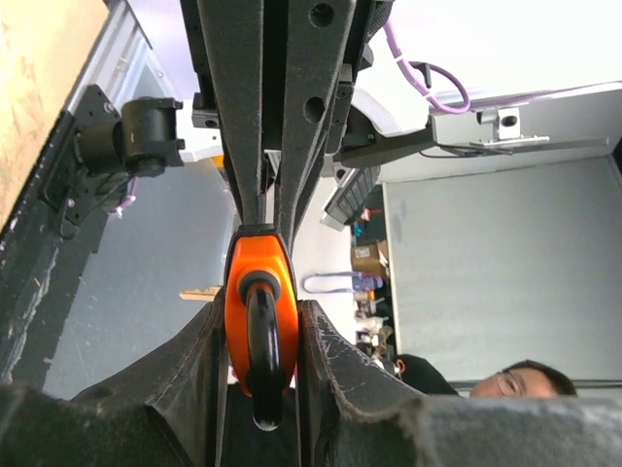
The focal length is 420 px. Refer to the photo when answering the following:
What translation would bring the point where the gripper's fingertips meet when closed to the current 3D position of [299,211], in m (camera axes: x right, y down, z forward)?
(0.011, -0.037, 0.053)

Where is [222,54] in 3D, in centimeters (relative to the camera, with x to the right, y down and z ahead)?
(-3.1, -6.2, 14.4)

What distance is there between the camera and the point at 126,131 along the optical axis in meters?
0.476

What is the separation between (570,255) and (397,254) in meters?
1.183

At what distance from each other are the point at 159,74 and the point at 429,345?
253.3 cm

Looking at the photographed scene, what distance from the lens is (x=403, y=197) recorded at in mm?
3390

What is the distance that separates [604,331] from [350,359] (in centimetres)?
327.6

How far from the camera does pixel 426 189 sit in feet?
11.203

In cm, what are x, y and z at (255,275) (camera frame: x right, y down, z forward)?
(-1.6, 1.2, 11.7)

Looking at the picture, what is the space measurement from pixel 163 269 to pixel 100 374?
0.221 metres

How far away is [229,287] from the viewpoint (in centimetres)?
11.8

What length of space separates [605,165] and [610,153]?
97 millimetres

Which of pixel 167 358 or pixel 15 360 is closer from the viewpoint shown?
pixel 167 358

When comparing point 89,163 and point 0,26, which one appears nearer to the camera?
point 0,26

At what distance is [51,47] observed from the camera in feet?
1.631

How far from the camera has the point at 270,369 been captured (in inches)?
4.16

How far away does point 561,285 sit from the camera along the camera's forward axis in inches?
114.02

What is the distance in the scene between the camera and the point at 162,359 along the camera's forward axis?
0.087m

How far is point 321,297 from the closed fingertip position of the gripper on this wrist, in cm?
272.0

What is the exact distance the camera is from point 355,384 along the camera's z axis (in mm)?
75

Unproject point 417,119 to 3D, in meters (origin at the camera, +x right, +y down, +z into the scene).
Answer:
(0.112, -0.121, 0.451)

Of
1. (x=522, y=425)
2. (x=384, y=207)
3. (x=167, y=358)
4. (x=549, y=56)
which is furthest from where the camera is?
(x=384, y=207)

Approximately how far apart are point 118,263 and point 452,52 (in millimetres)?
648

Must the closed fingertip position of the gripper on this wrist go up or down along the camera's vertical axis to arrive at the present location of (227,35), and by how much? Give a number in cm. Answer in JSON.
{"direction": "up", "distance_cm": 9.3}

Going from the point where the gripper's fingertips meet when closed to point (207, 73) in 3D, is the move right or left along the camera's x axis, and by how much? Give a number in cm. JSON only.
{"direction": "left", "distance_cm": 2.8}

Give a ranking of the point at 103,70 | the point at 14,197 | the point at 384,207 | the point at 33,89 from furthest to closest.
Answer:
the point at 384,207
the point at 103,70
the point at 33,89
the point at 14,197
